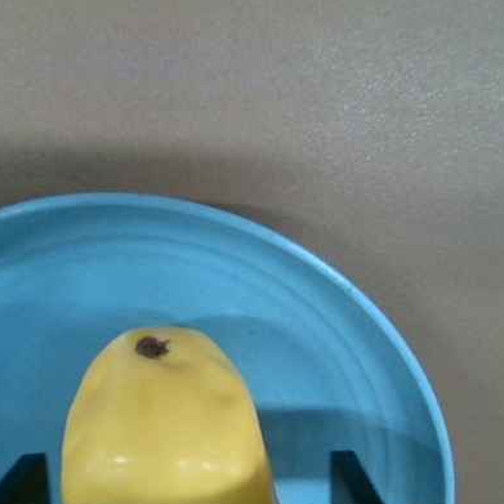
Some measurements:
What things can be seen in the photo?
yellow fruit-like object, blue plate, dark gripper tips, brownish-grey surface

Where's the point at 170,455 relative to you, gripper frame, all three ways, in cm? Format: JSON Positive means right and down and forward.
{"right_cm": 0, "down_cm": -3, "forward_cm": -6}

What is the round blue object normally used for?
holding or serving food

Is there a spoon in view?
No, there is no spoon in view.

